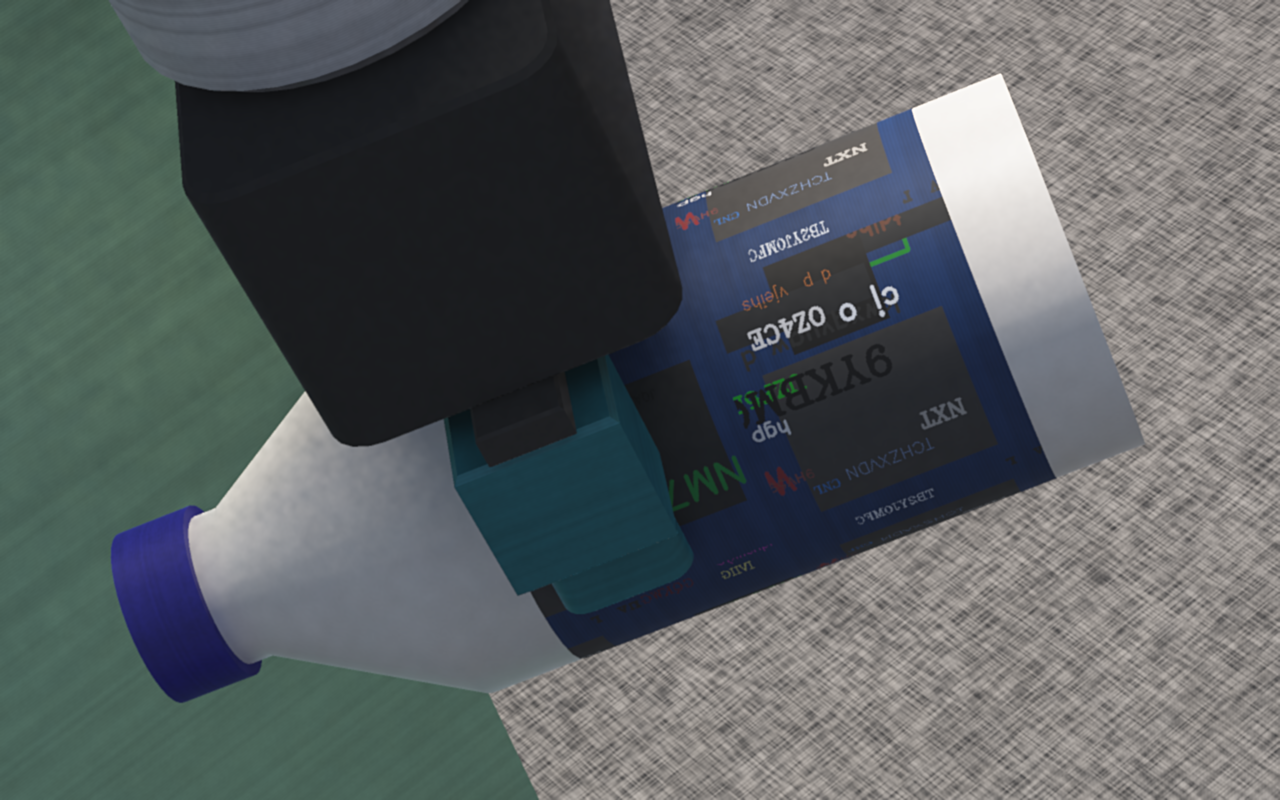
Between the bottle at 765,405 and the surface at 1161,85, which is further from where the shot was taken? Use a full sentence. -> Between the bottle at 765,405 and the surface at 1161,85, the one that lies farther from the camera is the surface at 1161,85.
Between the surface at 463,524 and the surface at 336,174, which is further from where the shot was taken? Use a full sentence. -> Between the surface at 463,524 and the surface at 336,174, the one that lies farther from the camera is the surface at 463,524.
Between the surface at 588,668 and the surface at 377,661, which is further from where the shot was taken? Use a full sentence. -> Between the surface at 588,668 and the surface at 377,661, the one that lies farther from the camera is the surface at 588,668.
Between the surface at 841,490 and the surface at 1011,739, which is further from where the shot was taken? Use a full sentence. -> Between the surface at 841,490 and the surface at 1011,739, the one that lies farther from the camera is the surface at 1011,739.
